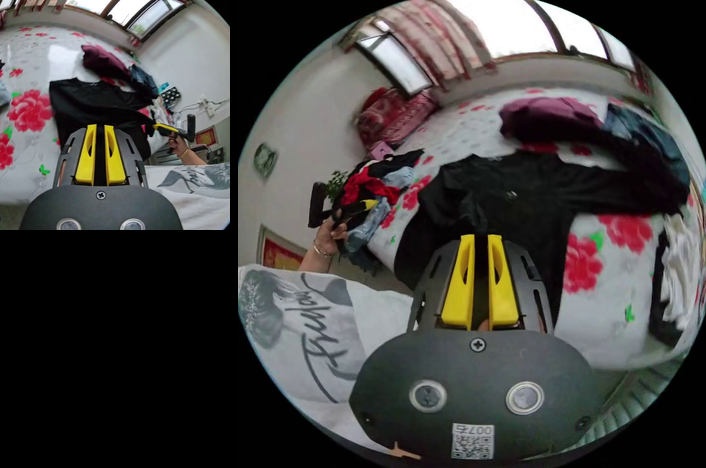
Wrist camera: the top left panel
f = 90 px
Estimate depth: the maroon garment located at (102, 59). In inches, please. 23.2 inches
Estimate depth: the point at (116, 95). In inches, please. 25.1 inches
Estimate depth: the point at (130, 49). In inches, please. 75.3 inches
